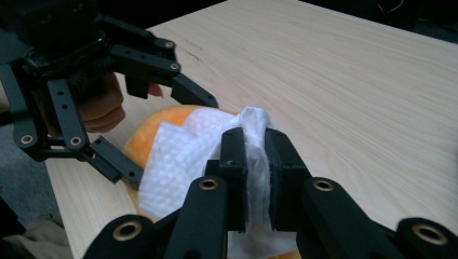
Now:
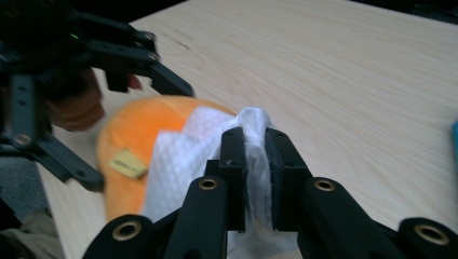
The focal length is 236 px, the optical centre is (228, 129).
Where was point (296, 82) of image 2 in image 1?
[306, 98]
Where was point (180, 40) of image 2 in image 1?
[191, 51]
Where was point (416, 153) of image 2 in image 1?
[427, 176]
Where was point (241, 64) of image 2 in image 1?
[251, 77]
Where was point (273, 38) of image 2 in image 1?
[283, 52]
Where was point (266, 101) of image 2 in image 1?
[277, 117]
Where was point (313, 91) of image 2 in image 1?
[324, 108]
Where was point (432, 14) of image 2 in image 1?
[435, 29]
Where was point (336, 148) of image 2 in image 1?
[347, 168]
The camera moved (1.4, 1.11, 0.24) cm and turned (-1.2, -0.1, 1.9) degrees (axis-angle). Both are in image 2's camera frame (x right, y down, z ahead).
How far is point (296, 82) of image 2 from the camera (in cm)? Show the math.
Match in image 1: (306, 98)
Lens distortion: small
Corrected for the turn = (306, 98) rotated by (1.2, 0.1, -1.9) degrees = (306, 90)
Parallax in x = 306 - 296 = 10 px
Pixels from centre = 306 - 228 = 78 px
Depth = (focal length × move right - pixels from centre × move ahead) / parallax = (236 × 1.4 - 78 × 0.24) / 10 = (330.4 - 18.72) / 10 = 311.68 / 10 = 31.2 cm
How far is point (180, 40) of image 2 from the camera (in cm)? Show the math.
Match in image 1: (191, 51)
Lens distortion: small
Corrected for the turn = (191, 51) rotated by (1.2, 0.1, -1.9) degrees = (188, 47)
Parallax in x = 188 - 180 = 8 px, too small to triangulate
Estimated depth ≈ 43.1 cm
